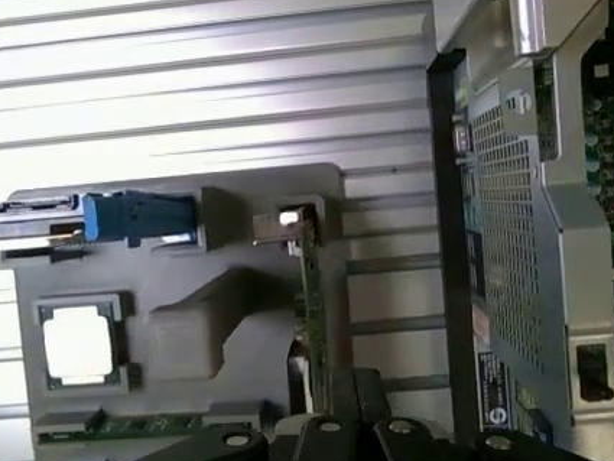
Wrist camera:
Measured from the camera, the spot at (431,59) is 13 inches away.
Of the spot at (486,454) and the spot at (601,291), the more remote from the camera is the spot at (601,291).
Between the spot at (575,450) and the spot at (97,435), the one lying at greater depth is the spot at (97,435).
